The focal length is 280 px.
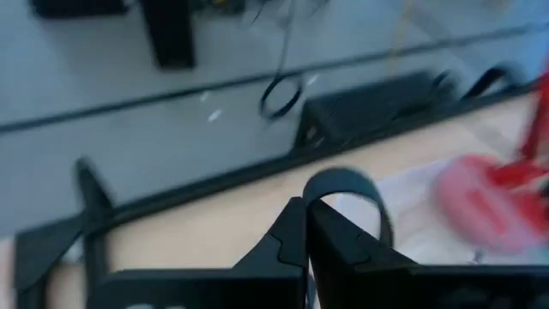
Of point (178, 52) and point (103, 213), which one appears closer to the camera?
point (103, 213)

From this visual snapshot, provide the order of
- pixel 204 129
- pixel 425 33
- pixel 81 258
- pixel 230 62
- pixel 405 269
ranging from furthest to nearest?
1. pixel 425 33
2. pixel 230 62
3. pixel 204 129
4. pixel 81 258
5. pixel 405 269

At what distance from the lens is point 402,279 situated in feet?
0.124

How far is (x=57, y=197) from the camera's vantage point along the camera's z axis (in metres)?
1.215

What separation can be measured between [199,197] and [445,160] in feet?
1.294

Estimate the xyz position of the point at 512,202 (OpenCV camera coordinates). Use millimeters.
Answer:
(324, 62, 378)

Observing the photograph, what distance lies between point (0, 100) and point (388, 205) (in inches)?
79.18

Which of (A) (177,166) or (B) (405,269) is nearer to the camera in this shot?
(B) (405,269)

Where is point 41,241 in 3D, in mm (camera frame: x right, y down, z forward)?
(-248, 88, 289)

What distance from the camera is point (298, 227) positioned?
0.253 feet

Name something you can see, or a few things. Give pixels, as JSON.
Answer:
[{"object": "black rubber band", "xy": [348, 193]}]

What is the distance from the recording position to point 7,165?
127.4cm

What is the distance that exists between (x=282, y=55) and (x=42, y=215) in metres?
1.725

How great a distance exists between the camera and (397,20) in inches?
106.76

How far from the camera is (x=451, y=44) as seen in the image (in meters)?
2.573

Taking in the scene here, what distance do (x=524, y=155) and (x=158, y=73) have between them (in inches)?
73.43

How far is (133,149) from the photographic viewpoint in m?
1.415

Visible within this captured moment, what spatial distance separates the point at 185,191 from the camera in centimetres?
35.4
